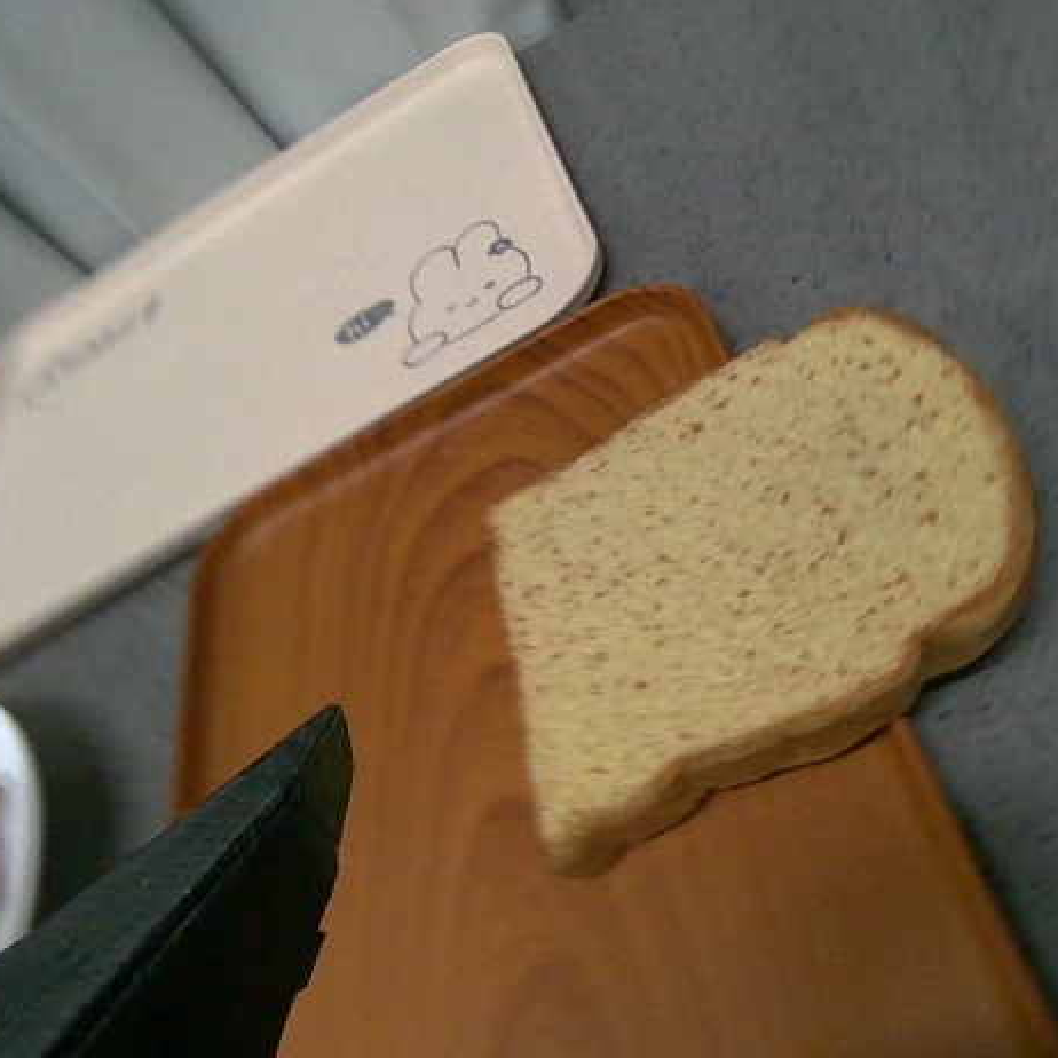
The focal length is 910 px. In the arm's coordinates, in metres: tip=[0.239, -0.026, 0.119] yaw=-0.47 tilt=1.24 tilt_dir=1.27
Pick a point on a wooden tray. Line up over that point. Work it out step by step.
Wooden tray: at (818, 914)
Where the gripper would land: (913, 973)
Gap right in the image ≈ -0.019 m
Gap up in the image ≈ 0.014 m
Image right, in the arm's axes = (cos(yaw), sin(yaw)) = (cos(-0.47), sin(-0.47)) = (0.892, -0.453)
Image up, in the arm's axes = (-sin(yaw), cos(yaw)) = (0.453, 0.892)
Move = gap right × image right + gap up × image up = -0.019 × (0.892, -0.453) + 0.014 × (0.453, 0.892) = (-0.011, 0.021) m
New position = tip + move = (0.239, -0.026) + (-0.011, 0.021) = (0.228, -0.005) m
Length of the move = √((-0.011)² + 0.021²) = 0.024 m
Lined up to begin with (within 0.02 m)? 0.024 ≥ 0.02, so no
